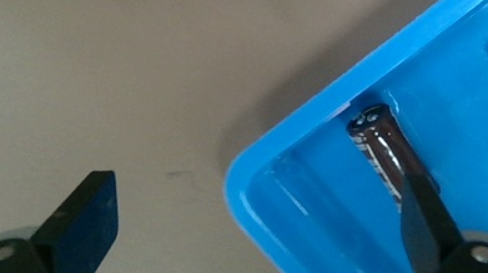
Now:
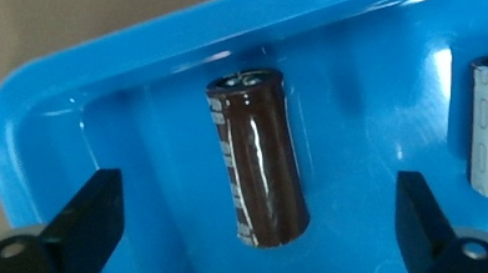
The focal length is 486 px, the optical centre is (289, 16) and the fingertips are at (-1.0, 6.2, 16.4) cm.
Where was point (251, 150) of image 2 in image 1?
[389, 158]
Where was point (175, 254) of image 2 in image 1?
[359, 233]
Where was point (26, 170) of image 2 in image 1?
[261, 218]
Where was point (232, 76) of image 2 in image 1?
[358, 117]
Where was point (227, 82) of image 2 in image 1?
[357, 123]
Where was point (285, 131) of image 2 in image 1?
[404, 139]
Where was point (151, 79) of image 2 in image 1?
[310, 136]
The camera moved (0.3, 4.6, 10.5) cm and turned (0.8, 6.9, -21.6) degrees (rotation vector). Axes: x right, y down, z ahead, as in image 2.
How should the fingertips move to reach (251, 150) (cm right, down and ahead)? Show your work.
Match in image 1: (389, 158)
Lens distortion: small
Without the rotation = (389, 158) rotated by (-0.8, -6.9, 21.6) degrees = (271, 180)
Shift in y = 180 - 150 = 30 px
Pixels from centre = 180 - 16 = 164 px
Depth = (focal length · move down - pixels from centre · move ahead) / shift = (486 · 4.6 - 164 · 10.5) / 30 = (2235.6 - 1722) / 30 = 513.6 / 30 = 17.1 cm
Right of the camera = (x - centre x) · depth / focal length = (251 - 289) · 17.1 / 486 = -1.3 cm
Down from the camera = (y - centre y) · depth / focal length = (150 - 16) · 17.1 / 486 = 4.7 cm
Offset = (right, down, depth) - fingertips = (-1.3, 4.7, 17.1) - (-1.0, 6.2, 16.4) = (-0.3, -1.5, 0.7) cm
If I closed now, would that point be between the fingertips? maybe
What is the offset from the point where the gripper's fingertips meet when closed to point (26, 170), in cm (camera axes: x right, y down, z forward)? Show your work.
Match in image 1: (261, 218)
Lens distortion: small
Without the rotation = (261, 218) rotated by (-0.8, -6.9, 21.6) degrees = (126, 194)
Shift in x = 126 - 26 = 100 px
Pixels from centre = 126 - 289 = -163 px
Depth = (focal length · move right - pixels from centre · move ahead) / shift = (486 · 0.3 - (-163) · 10.5) / 100 = (145.8 - (-1711.5)) / 100 = 1857.3 / 100 = 18.6 cm
Right of the camera ≈ -10.2 cm
Down from the camera ≈ 6.0 cm
Offset = (right, down, depth) - fingertips = (-10.2, 6.0, 18.6) - (-1.0, 6.2, 16.4) = (-9.2, -0.2, 2.2) cm
If I closed now, would that point be between the fingertips? no
